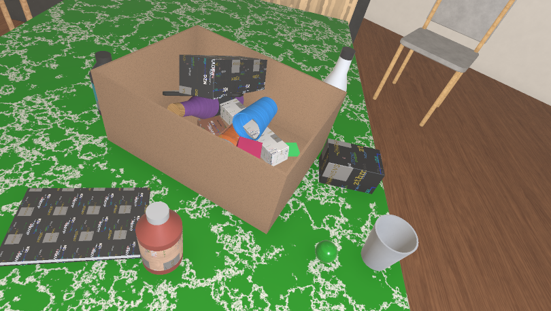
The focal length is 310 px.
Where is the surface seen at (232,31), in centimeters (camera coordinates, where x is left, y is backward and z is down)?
(16.2, -114.4, -46.4)

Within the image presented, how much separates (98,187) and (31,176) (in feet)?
0.390

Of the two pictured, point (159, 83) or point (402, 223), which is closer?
point (402, 223)

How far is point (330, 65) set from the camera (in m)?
1.111

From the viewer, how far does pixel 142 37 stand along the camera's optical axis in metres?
0.984

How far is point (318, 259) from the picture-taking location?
21.49 inches

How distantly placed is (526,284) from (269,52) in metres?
1.543

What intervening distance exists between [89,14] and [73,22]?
2.90 inches

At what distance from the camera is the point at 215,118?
0.740 metres

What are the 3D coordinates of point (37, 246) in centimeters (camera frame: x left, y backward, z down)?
(36.6, -46.5, 14.0)

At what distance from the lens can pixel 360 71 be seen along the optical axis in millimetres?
2572

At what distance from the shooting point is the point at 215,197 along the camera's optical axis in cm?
58.7

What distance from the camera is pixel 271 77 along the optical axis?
0.727 meters

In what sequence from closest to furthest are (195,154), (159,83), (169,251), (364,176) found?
(169,251), (195,154), (364,176), (159,83)

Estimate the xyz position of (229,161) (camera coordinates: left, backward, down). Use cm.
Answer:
(7.6, -50.3, 1.1)

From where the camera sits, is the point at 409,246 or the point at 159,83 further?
the point at 159,83

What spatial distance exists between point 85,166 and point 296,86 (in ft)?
1.554

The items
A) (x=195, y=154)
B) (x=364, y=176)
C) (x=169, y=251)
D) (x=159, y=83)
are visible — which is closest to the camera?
(x=169, y=251)

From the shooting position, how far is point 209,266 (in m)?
0.511

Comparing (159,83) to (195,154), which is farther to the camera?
(159,83)

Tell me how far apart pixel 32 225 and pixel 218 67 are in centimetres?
39.6

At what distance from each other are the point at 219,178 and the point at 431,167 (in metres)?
1.689

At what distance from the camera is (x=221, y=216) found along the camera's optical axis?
0.582 metres
